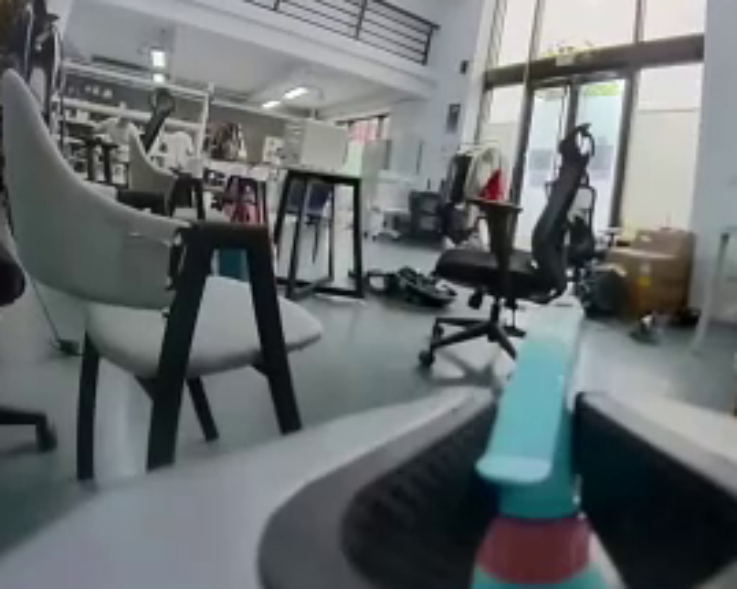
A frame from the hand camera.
Question: Distance of the spot at (341, 267) relative to the spot at (532, 78) in feet?
Answer: 11.6 feet

Question: Report the depth value at the spot at (272, 302). Answer in feet.
Answer: 2.2 feet

Question: When you look at this picture and think about how far things are from the camera, which would you say is nearer, the spot at (212, 379) or the spot at (532, 78)?
Answer: The spot at (212, 379)

Question: Estimate the distance between the camera and the spot at (341, 267). Answer in feet.
Answer: 11.9 feet

Question: How far are the spot at (436, 110) and the spot at (272, 302) from each other in feet?
Answer: 20.1 feet

